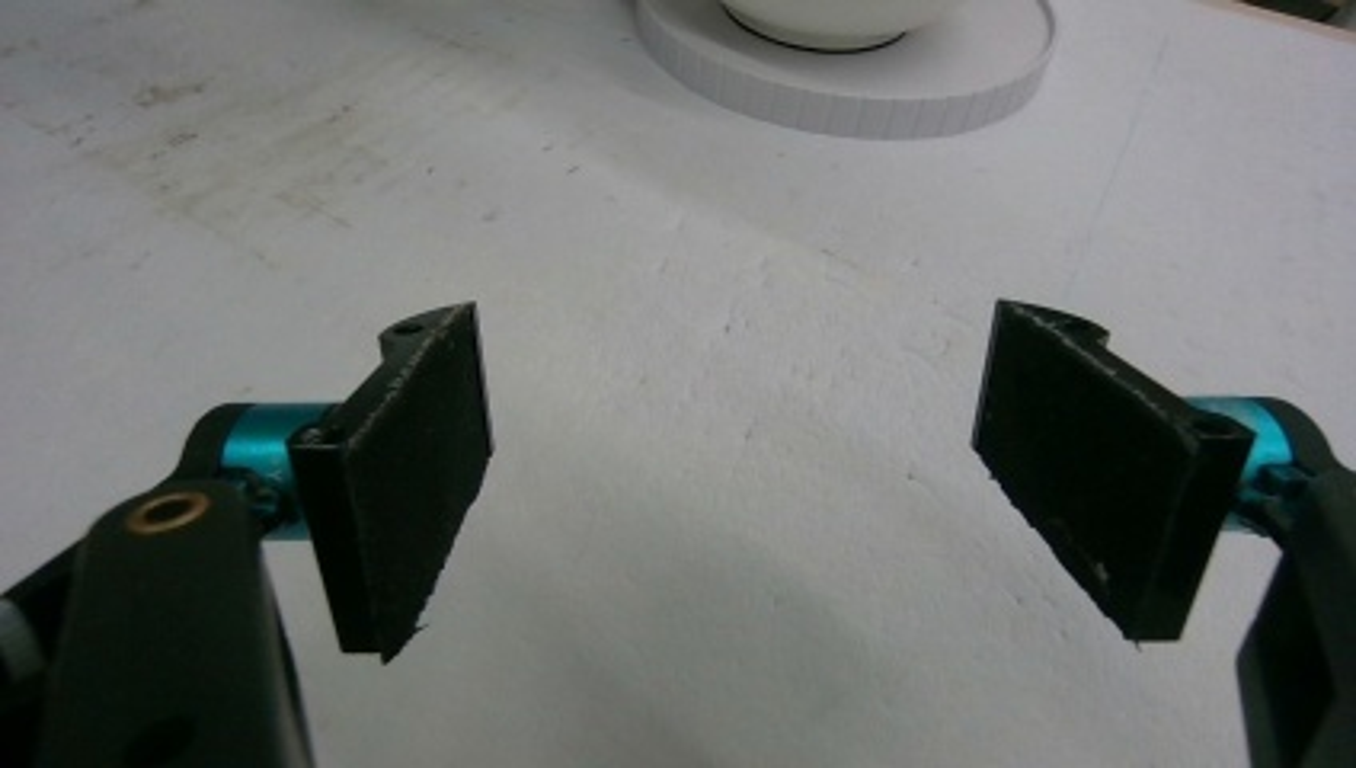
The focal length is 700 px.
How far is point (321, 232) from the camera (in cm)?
19.6
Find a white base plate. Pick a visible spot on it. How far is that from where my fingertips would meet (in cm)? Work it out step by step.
Where the fingertips would meet: at (732, 423), depth ≈ 11.2 cm
White base plate: at (938, 84), depth ≈ 23.8 cm
Ahead = object depth - fingertip depth = 23.8 - 11.2 = 12.6 cm
Right of the fingertips ≈ 8.1 cm
Down from the fingertips ≈ -10.9 cm
Distance = √(ahead² + right² + down²) = √(12.6² + 8.1² + (-10.9)²) = 18.5 cm
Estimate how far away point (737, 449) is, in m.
0.157
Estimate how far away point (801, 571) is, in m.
0.140
